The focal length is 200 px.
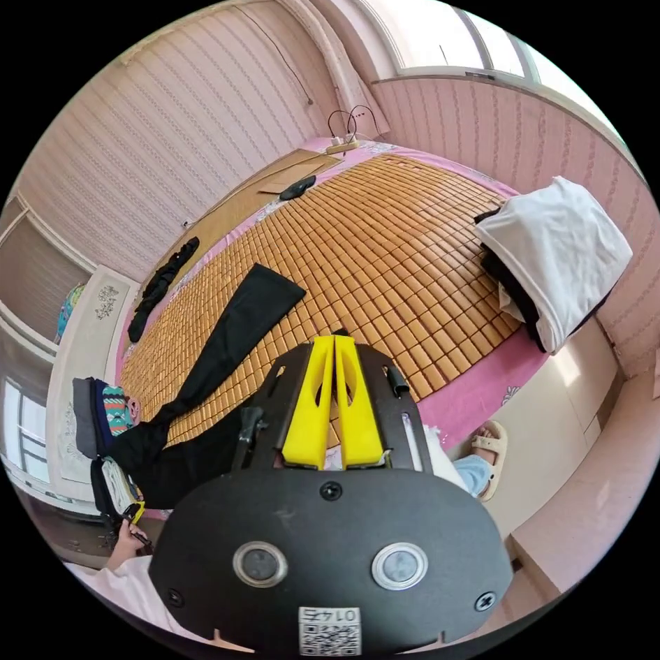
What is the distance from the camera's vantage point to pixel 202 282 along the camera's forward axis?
61.1cm

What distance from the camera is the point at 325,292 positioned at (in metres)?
0.366

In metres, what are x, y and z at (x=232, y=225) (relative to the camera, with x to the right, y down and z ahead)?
(-0.431, -0.467, 0.741)

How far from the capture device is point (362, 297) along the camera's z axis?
0.331 meters

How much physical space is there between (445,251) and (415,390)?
25.4 cm

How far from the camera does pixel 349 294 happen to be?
34.3 centimetres

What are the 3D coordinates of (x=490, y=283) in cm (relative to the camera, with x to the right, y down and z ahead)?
(26.3, -7.8, 25.2)

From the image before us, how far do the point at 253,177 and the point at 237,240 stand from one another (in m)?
0.848

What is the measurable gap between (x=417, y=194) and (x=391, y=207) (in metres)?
0.090

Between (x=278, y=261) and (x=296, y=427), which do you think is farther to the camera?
(x=278, y=261)

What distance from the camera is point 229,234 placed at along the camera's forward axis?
708 millimetres

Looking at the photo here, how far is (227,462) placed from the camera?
0.291 metres

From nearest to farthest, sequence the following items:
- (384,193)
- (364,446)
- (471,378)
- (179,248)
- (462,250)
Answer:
(364,446)
(471,378)
(462,250)
(384,193)
(179,248)

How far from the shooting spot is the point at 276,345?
35.7 cm

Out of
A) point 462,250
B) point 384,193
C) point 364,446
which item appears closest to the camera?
point 364,446

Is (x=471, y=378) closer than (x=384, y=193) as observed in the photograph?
Yes

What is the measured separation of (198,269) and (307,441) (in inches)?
34.61

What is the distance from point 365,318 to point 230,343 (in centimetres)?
30.2

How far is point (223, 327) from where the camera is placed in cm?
44.2

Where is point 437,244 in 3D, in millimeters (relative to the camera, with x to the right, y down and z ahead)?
(203, -164, 319)

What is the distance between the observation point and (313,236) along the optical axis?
0.462 meters

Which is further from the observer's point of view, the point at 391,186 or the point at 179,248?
the point at 179,248

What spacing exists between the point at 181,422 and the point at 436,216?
2.542 feet
